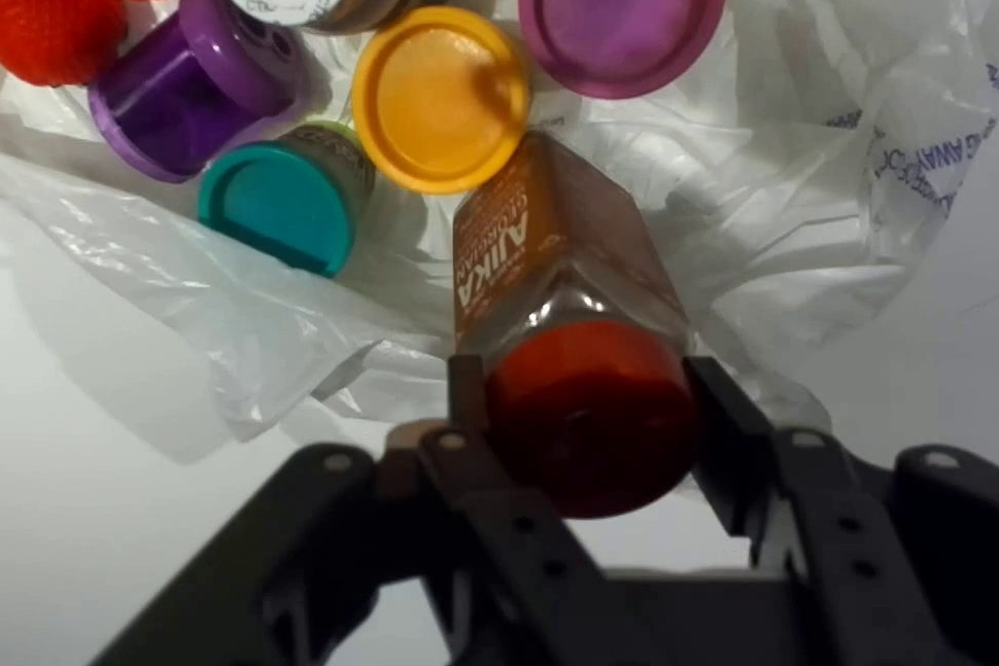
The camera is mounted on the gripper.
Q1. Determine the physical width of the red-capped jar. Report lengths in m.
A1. 0.051m.

